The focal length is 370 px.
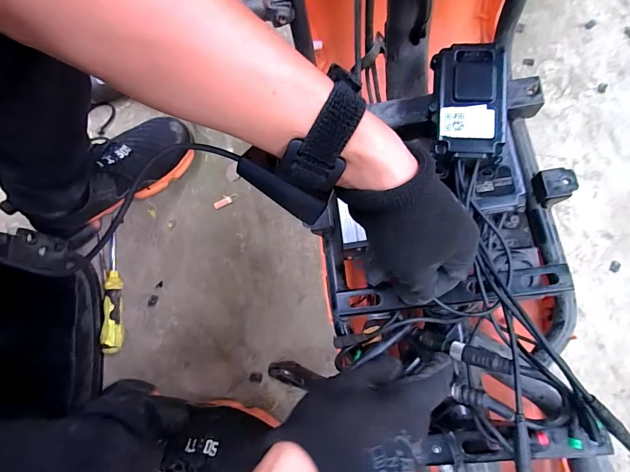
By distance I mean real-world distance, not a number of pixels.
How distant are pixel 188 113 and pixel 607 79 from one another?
0.753m

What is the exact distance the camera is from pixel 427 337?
31.7cm

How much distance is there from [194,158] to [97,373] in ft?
1.178

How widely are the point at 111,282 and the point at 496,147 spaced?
1.778 ft

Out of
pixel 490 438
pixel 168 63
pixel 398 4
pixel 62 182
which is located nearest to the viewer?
pixel 168 63

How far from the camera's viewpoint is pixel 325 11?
0.464m

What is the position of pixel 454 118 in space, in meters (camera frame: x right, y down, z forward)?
(0.119, -0.101, 0.315)

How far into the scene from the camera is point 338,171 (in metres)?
0.216

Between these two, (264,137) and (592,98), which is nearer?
(264,137)

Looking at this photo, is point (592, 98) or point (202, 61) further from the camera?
point (592, 98)

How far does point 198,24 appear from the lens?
17.3cm

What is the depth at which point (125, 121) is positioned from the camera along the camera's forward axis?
24.89 inches

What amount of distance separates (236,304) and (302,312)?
103 mm

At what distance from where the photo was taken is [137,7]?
0.165 meters

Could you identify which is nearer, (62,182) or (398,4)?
(398,4)

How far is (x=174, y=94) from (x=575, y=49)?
746mm

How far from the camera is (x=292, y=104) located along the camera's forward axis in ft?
0.639

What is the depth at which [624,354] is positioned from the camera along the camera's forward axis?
0.548 meters

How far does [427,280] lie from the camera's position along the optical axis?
241 mm

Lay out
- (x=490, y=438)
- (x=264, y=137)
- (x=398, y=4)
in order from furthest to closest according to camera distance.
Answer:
(x=398, y=4), (x=490, y=438), (x=264, y=137)

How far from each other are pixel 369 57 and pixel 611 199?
1.675ft

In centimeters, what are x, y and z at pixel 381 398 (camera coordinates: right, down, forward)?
(4.3, 10.4, 23.5)

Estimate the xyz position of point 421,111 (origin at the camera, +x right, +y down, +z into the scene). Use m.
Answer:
(0.103, -0.121, 0.355)
